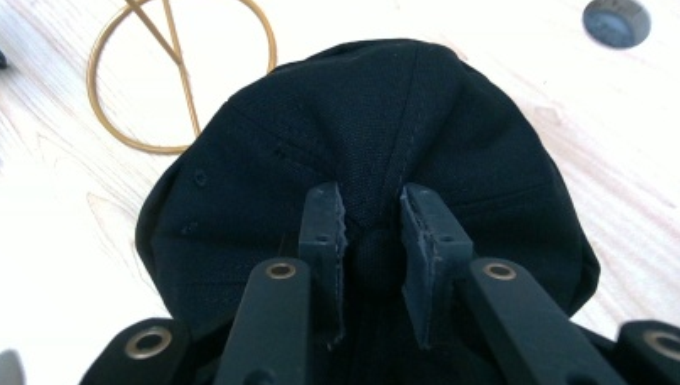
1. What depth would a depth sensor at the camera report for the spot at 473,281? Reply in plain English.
Its depth is about 2.8 inches.
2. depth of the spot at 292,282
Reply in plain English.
Looks like 2.7 inches.
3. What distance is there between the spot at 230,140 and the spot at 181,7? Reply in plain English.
Straight line: 9.8 inches.
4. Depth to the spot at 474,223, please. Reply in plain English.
Roughly 4.8 inches.
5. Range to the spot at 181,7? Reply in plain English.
Roughly 12.4 inches from the viewpoint.
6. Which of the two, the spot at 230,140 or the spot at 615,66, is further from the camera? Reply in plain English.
the spot at 615,66
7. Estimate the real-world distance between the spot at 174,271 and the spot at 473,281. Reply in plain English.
About 4.3 inches.
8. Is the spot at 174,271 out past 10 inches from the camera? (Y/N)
N
